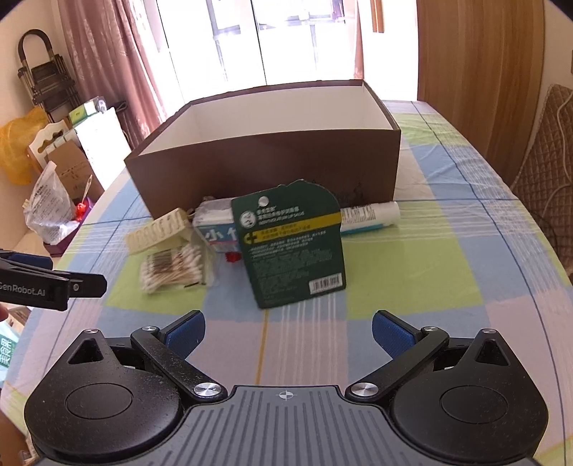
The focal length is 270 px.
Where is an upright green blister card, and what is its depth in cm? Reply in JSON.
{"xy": [292, 242], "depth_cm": 23.3}
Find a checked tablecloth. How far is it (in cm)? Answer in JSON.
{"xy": [448, 258], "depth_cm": 26.1}
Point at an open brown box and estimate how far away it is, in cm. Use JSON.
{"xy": [272, 158], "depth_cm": 28.1}
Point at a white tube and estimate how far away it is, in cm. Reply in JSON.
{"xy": [369, 217], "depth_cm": 29.2}
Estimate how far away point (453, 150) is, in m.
0.415
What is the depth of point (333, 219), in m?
0.229
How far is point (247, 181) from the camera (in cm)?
30.8
